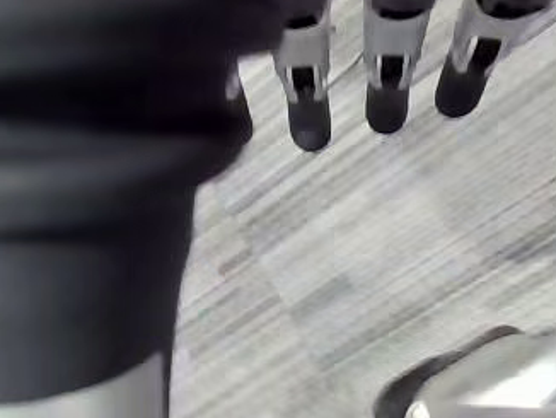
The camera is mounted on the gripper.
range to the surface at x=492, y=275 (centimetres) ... 56.4
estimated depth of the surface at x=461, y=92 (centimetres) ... 17.1
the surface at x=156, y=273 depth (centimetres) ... 5.9
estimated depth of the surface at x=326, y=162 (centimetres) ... 66.3
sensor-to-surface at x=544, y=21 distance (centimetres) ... 56.6
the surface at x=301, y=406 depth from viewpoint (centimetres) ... 64.4
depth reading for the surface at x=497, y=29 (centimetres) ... 13.4
